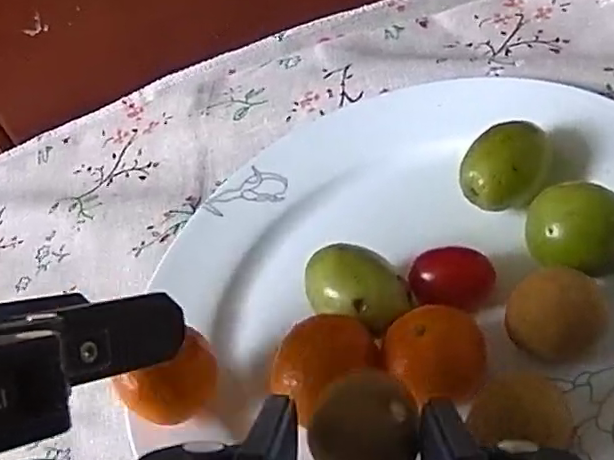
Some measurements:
What would you say the width of the green fruit seen at (502, 165) is?
30 millimeters
Would a 10 millimeters slot accommodate the brown fruit seen at (558, 314) widthwise? Yes or no?
no
the brown fruit seen at (558, 314) or the white plate nearer to camera
the brown fruit
